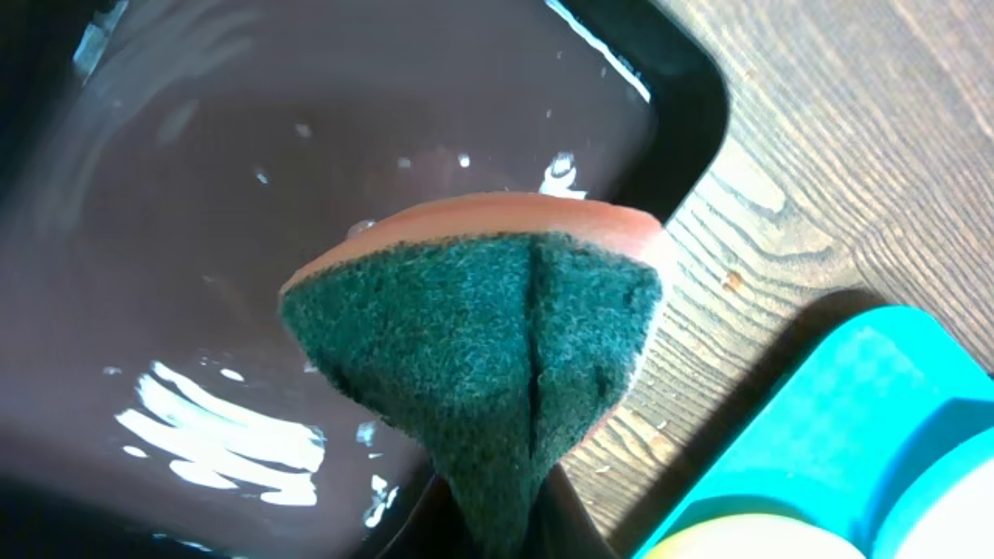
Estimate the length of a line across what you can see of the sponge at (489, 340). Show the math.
Real span ~ 3.7 cm
Edges: (394, 425), (598, 244)
Apparent span = sqrt((598 - 394)**2 + (425 - 244)**2) = 273 px
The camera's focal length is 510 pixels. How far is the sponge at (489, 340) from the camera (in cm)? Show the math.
Depth = focal length * real span / apparent span = 510 * 3.7 / 273 = 6.9 cm
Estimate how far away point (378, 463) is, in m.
0.217
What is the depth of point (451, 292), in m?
0.064
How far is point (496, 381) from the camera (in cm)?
6.5
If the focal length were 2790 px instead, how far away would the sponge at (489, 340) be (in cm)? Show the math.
Depth = focal length * real span / apparent span = 2790 * 3.7 / 273 = 37.8 cm
